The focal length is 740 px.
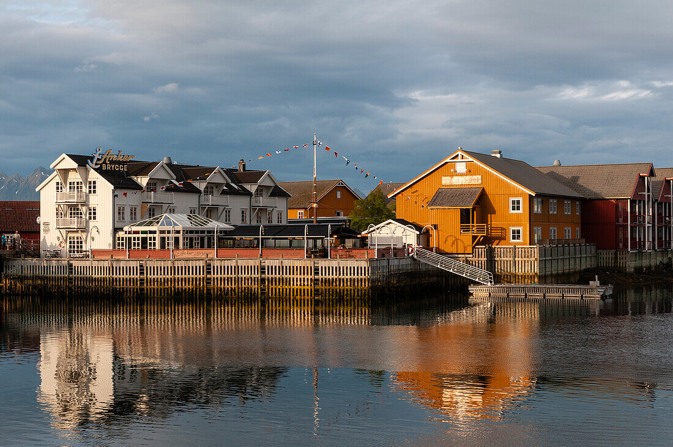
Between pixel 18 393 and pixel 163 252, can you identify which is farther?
pixel 163 252

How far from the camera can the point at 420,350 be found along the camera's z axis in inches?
1383

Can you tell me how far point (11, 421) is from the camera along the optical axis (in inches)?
945

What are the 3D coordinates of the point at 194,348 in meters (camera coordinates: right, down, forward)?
(-6.91, 6.09, 35.81)

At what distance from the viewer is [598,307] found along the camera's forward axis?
5216 cm

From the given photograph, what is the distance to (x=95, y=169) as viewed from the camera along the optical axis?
232ft

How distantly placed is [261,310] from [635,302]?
28612 millimetres

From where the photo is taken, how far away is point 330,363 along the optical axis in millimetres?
31969

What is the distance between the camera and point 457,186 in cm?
7006

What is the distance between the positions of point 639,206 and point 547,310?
1378 inches

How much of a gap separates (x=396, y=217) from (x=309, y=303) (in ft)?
68.8

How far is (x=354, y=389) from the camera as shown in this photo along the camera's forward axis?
27250mm

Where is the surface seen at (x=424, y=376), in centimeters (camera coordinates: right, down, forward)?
(349, 606, 2911)

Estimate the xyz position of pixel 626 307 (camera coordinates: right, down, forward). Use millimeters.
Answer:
(20776, 5999, 52750)

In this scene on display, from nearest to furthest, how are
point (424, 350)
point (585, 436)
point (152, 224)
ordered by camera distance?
point (585, 436) → point (424, 350) → point (152, 224)

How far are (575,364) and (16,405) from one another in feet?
72.5

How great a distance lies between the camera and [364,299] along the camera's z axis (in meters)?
54.3

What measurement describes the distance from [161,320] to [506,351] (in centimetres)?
2317

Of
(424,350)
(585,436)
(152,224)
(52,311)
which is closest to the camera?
(585,436)

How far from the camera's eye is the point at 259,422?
23.4m

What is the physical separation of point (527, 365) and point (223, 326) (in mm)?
19489

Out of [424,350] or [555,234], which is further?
[555,234]

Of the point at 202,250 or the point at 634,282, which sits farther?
the point at 634,282
